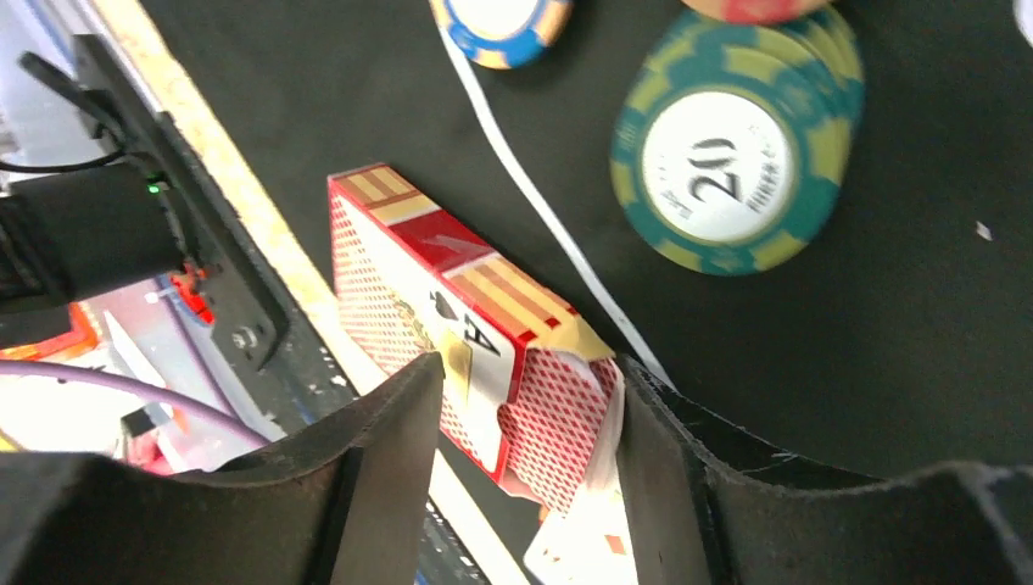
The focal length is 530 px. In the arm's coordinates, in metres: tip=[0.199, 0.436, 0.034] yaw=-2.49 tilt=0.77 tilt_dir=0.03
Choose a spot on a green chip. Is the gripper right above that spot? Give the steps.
Green chip: pixel (726, 161)
Going straight down, the gripper lands at: (519, 393)
Error right in the picture ≈ 0.049 m
Error up in the picture ≈ 0.068 m
Picture right, in the arm's axes = (cos(yaw), sin(yaw)) = (cos(-2.49), sin(-2.49)) = (-0.795, -0.606)
Picture up, in the arm's axes = (-sin(yaw), cos(yaw)) = (0.606, -0.795)
Move = error right × picture right + error up × picture up = 0.049 × (-0.795, -0.606) + 0.068 × (0.606, -0.795) = (0.002, -0.084) m
Target = tip + move = (0.199, 0.436) + (0.002, -0.084) = (0.201, 0.352) m
Distance to move = √(0.002² + (-0.084)²) = 0.084 m
Lined up (within 0.02 m)? 0.084 ≥ 0.02, so no
